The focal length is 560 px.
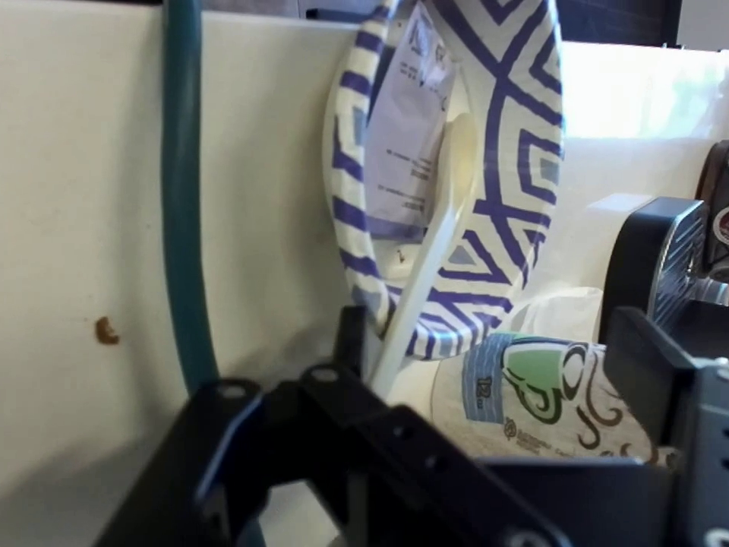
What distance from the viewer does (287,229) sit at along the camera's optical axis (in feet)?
0.58

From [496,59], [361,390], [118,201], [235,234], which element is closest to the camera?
[361,390]

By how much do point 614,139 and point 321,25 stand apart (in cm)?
31.4

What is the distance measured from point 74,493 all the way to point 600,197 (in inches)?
15.03

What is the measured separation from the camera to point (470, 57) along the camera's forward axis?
228 mm

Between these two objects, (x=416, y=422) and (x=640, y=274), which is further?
(x=640, y=274)

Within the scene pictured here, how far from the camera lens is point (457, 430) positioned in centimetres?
25.7

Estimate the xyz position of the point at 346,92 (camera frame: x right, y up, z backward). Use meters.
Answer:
(-0.004, 0.045, -0.138)

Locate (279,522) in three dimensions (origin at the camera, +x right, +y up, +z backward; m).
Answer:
(-0.030, -0.088, -0.199)

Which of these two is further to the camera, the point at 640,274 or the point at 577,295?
the point at 640,274

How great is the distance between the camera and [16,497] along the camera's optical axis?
13.0 cm

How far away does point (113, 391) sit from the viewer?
14.2 cm

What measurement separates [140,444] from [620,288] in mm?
404

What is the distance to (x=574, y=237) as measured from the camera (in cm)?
38.4

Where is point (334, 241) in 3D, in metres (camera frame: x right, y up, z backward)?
(-0.010, 0.011, -0.195)

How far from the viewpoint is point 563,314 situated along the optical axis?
36.5 cm

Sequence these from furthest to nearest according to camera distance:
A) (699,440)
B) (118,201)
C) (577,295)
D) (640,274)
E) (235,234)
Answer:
(640,274) > (577,295) > (235,234) > (118,201) > (699,440)

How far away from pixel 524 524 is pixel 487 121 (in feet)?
0.66

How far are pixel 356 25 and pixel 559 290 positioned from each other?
0.833 ft

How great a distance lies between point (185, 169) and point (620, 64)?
0.37 m

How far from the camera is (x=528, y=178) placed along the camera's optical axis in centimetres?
24.5

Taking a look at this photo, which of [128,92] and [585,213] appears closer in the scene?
[128,92]

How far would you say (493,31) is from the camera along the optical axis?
0.711 ft
